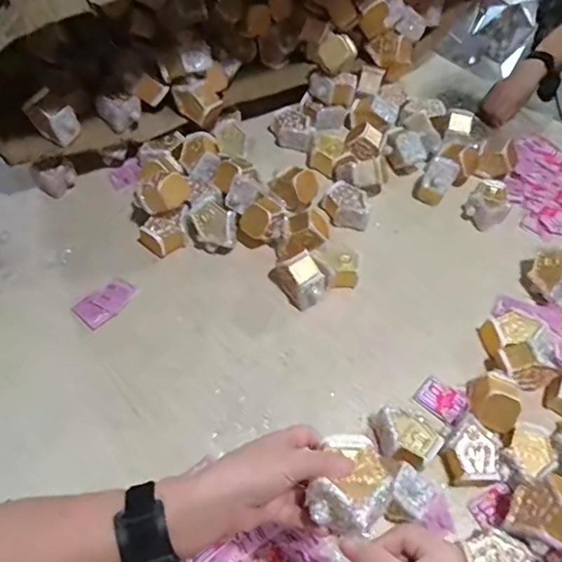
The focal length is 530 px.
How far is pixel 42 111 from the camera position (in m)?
0.81

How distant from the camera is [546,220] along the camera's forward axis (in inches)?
36.90

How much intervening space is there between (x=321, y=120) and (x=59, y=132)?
483 millimetres

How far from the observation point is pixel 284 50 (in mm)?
1000

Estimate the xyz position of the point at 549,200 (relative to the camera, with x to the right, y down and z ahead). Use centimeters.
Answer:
(48.8, -14.7, 96.4)

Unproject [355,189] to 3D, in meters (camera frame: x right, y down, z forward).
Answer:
(0.127, -0.155, 0.900)

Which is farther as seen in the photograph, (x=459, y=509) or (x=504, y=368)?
(x=504, y=368)

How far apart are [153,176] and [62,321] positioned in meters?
0.27

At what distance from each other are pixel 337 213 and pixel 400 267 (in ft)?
0.46

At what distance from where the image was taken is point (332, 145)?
964mm

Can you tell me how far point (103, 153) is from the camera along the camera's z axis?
917mm

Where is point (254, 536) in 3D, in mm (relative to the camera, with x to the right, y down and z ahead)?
(-30, 296, 615)

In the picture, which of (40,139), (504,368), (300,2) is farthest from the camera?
(300,2)

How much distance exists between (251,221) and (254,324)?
167 millimetres

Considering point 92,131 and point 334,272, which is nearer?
point 334,272

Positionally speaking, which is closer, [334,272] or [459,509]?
[459,509]

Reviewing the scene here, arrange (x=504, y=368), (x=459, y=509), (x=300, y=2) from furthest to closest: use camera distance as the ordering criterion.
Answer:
(x=300, y=2), (x=504, y=368), (x=459, y=509)

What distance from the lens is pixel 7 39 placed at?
65.9cm

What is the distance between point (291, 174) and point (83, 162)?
1.180ft

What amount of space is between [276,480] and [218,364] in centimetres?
36.2

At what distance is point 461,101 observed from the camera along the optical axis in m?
1.09

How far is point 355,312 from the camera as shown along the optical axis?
83.0cm

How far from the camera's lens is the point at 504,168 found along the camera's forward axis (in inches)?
38.03
